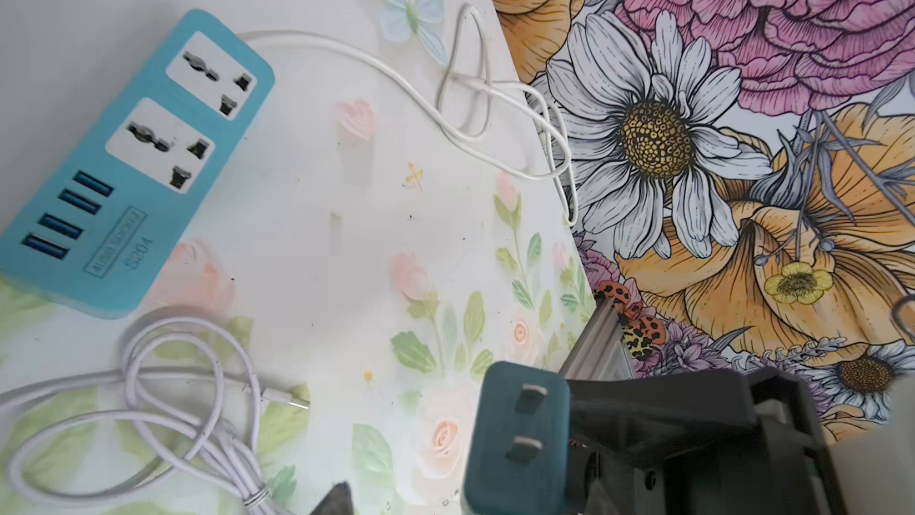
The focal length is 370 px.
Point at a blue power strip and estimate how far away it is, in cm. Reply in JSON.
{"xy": [84, 247], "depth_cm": 16.5}
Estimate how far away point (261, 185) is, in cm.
24.9
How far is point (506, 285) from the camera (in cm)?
43.3
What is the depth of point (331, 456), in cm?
26.4
